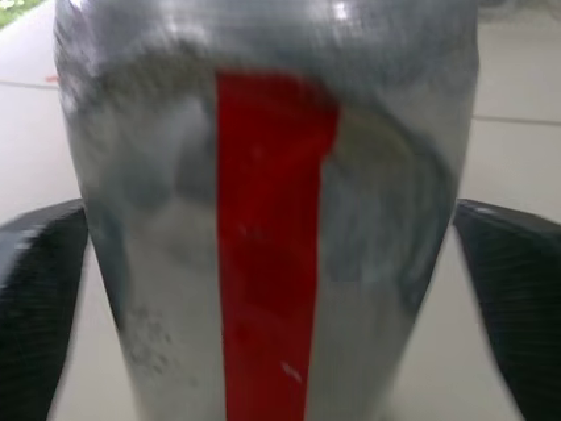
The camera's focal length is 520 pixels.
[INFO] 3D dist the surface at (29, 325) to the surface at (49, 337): 5 mm
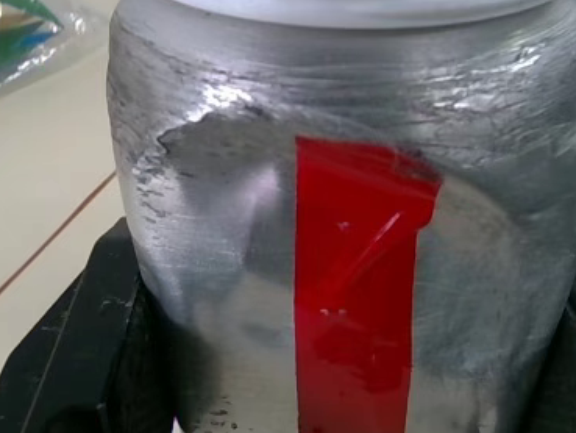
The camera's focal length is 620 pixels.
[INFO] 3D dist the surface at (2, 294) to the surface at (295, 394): 237 mm
